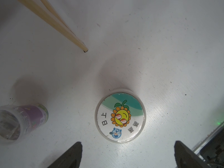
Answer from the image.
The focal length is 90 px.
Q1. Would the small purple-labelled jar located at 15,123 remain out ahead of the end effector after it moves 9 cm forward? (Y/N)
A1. N

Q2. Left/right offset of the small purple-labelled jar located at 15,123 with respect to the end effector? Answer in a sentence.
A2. Centering the tool tip on the small purple-labelled jar located at 15,123 calls for a sideways translation of 19.5 cm to the left.

